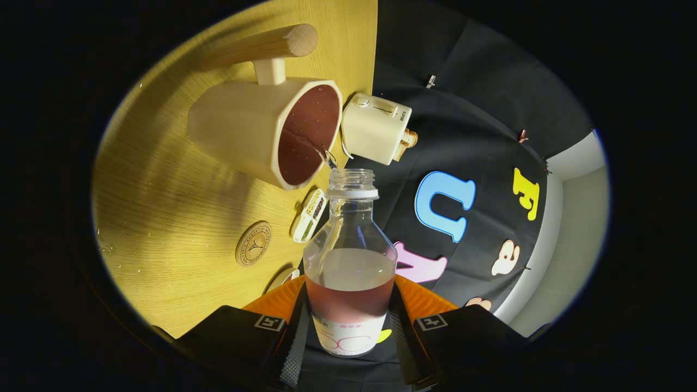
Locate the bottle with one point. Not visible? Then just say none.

[349, 267]

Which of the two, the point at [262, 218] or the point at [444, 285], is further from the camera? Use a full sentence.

Of the point at [262, 218] and the point at [444, 285], the camera is farther from the point at [444, 285].

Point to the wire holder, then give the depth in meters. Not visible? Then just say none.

none

